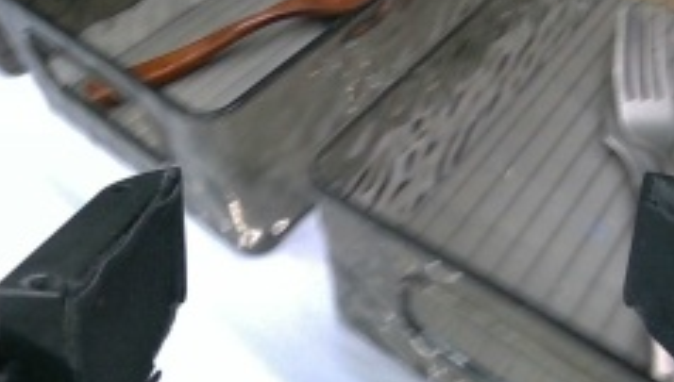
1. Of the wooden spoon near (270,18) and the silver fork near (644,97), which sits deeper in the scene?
wooden spoon
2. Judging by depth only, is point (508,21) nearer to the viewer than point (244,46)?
yes
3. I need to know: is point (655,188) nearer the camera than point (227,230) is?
yes
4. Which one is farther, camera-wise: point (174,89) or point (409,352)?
point (174,89)
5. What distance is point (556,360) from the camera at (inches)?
5.5
